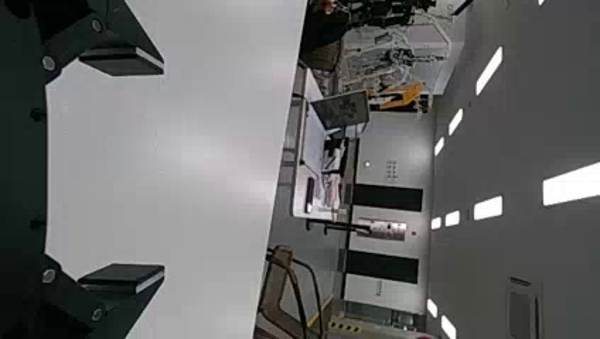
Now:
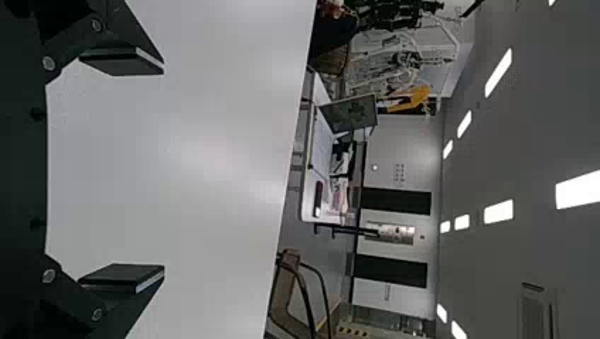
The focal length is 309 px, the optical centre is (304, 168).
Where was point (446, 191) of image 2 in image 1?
[437, 188]
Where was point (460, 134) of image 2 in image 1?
[451, 132]
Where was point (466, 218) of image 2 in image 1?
[456, 214]
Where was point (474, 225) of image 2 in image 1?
[464, 221]
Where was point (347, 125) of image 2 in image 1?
[339, 121]
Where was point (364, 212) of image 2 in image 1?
[356, 208]
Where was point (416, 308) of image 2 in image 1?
[407, 303]
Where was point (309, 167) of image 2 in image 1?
[300, 163]
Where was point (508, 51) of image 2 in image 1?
[499, 50]
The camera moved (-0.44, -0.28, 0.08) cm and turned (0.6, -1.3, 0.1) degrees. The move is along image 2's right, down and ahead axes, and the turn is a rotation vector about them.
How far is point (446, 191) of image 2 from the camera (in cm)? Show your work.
Match in image 1: (437, 188)
Lens distortion: small
With the camera's turn undone = (437, 188) rotated by (-0.6, 1.3, -0.1) degrees = (446, 191)
Shift in x = 446 - 446 = 0 px, too small to triangulate
Depth by eye: about 899.8 cm
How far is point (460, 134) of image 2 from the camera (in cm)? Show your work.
Match in image 1: (451, 132)
Lens distortion: small
With the camera's turn undone = (451, 132) rotated by (-0.6, 1.3, -0.1) degrees = (459, 135)
Shift in x = 459 - 460 = -1 px, too small to triangulate
Depth by eye: about 765.9 cm
